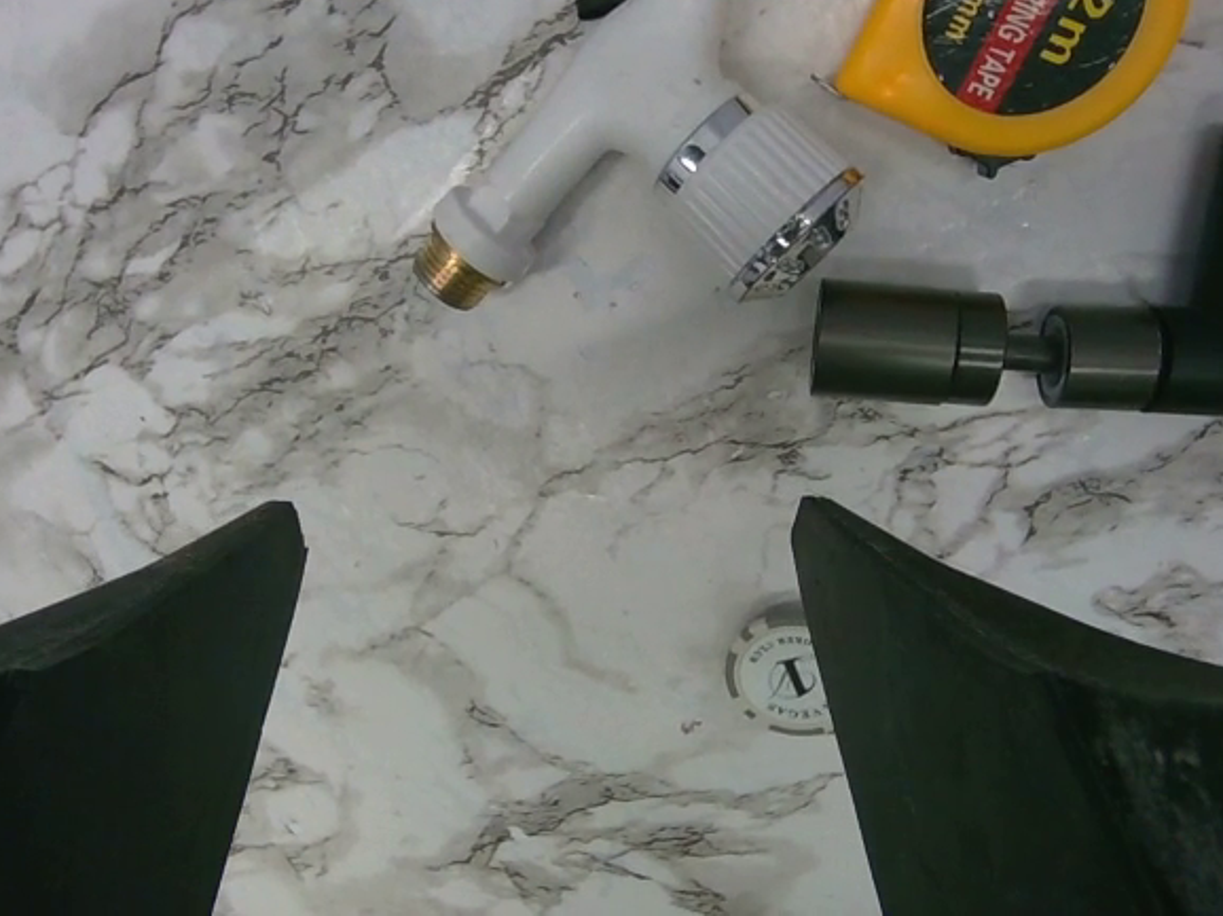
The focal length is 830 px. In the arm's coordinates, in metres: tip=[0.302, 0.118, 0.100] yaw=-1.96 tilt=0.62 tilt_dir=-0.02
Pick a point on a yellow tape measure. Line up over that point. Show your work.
Yellow tape measure: pixel (1018, 5)
Where the gripper would land: (638, 394)
Offset right in the picture ≈ 0.080 m
Offset up in the picture ≈ 0.090 m
Picture right, in the arm's axes = (cos(yaw), sin(yaw)) = (cos(-1.96), sin(-1.96)) = (-0.379, -0.925)
Picture up, in the arm's axes = (-sin(yaw), cos(yaw)) = (0.925, -0.379)
Move = offset right × picture right + offset up × picture up = 0.080 × (-0.379, -0.925) + 0.090 × (0.925, -0.379) = (0.053, -0.108) m
New position = tip + move = (0.302, 0.118) + (0.053, -0.108) = (0.355, 0.010) m
Length of the move = √(0.053² + (-0.108)²) = 0.120 m
Lined up already (within 0.02 m)? 0.120 ≥ 0.02, so no
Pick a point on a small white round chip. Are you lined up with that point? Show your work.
Small white round chip: pixel (783, 667)
Where the gripper would land: (638, 394)
Offset right in the picture ≈ 0.044 m
Offset up in the picture ≈ -0.077 m
Picture right, in the arm's axes = (cos(yaw), sin(yaw)) = (cos(-1.96), sin(-1.96)) = (-0.379, -0.925)
Picture up, in the arm's axes = (-sin(yaw), cos(yaw)) = (0.925, -0.379)
Move = offset right × picture right + offset up × picture up = 0.044 × (-0.379, -0.925) + (-0.077) × (0.925, -0.379) = (-0.088, -0.012) m
New position = tip + move = (0.302, 0.118) + (-0.088, -0.012) = (0.214, 0.106) m
Length of the move = √((-0.088)² + (-0.012)²) = 0.089 m
Lined up (within 0.02 m)? 0.089 ≥ 0.02, so no
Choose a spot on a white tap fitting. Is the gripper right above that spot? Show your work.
White tap fitting: pixel (637, 136)
Where the gripper would land: (638, 394)
Offset right in the picture ≈ 0.005 m
Offset up in the picture ≈ 0.066 m
Picture right, in the arm's axes = (cos(yaw), sin(yaw)) = (cos(-1.96), sin(-1.96)) = (-0.379, -0.925)
Picture up, in the arm's axes = (-sin(yaw), cos(yaw)) = (0.925, -0.379)
Move = offset right × picture right + offset up × picture up = 0.005 × (-0.379, -0.925) + 0.066 × (0.925, -0.379) = (0.059, -0.030) m
New position = tip + move = (0.302, 0.118) + (0.059, -0.030) = (0.361, 0.088) m
Length of the move = √(0.059² + (-0.030)²) = 0.066 m
Lined up (within 0.02 m)? 0.066 ≥ 0.02, so no
